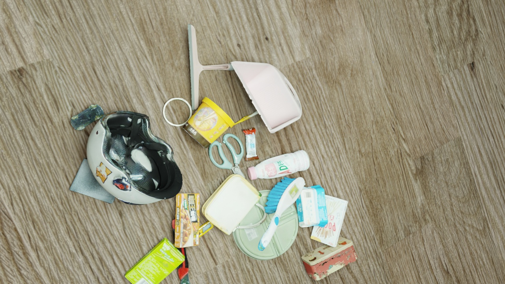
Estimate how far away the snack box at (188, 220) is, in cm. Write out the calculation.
Edge pixels: (187, 193), (186, 246)
True size ≈ 15.7 cm
Size in pixels = √((187 - 186)² + (246 - 193)²) = 53 px
Focal length ≈ 360 px
Depth = focal length · true size / size in pixels = 360 · 15.7 / 53 = 106.6 cm
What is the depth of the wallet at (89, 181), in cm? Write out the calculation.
Edge pixels: (74, 178), (114, 198)
True size ≈ 12.7 cm
Size in pixels = √((114 - 74)² + (198 - 178)²) = 45 px
Depth = focal length · true size / size in pixels = 360 · 12.7 / 45 = 101.6 cm
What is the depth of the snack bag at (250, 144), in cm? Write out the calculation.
Edge pixels: (248, 128), (252, 160)
True size ≈ 10.2 cm
Size in pixels = √((252 - 248)² + (160 - 128)²) = 32 px
Depth = focal length · true size / size in pixels = 360 · 10.2 / 32 = 114.7 cm
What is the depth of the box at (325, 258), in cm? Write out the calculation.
Edge pixels: (305, 270), (353, 246)
True size ≈ 17.8 cm
Size in pixels = √((353 - 305)² + (270 - 246)²) = 54 px
Depth = focal length · true size / size in pixels = 360 · 17.8 / 54 = 118.7 cm
